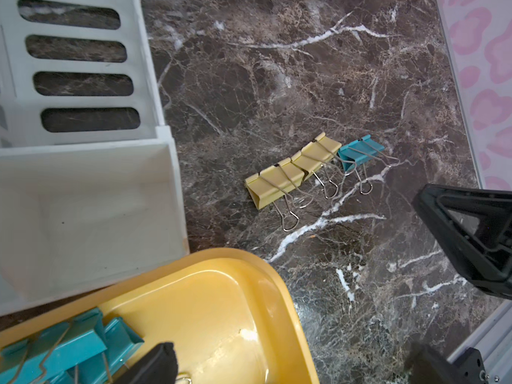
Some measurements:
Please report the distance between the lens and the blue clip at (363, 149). About 28.0 cm.
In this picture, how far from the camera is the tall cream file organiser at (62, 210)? About 16.9 cm.
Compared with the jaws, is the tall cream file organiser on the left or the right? Left.
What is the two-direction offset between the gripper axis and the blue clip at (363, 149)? Right 8.1 cm / up 2.3 cm.
